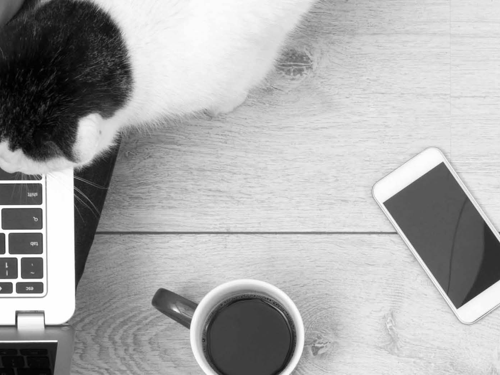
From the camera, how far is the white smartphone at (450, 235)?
approx. 0.980 m
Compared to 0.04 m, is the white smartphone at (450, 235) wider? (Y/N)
Y
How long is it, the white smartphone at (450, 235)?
approx. 0.143 m
